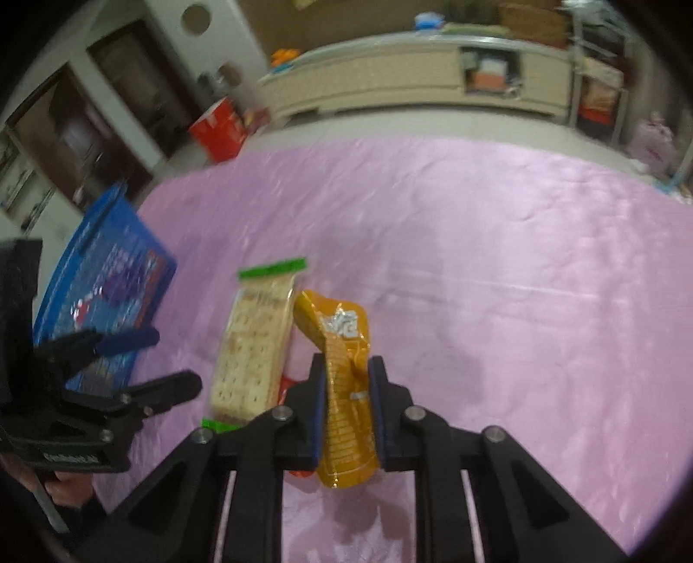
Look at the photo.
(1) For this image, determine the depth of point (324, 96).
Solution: Around 1.162 meters
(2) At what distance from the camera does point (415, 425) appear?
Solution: Around 0.068 meters
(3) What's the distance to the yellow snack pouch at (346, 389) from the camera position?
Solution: Around 0.100 meters
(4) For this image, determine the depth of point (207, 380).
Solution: Around 0.184 meters
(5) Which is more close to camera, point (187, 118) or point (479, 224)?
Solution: Point (479, 224)
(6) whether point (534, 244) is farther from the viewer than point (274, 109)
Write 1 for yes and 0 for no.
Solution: 0
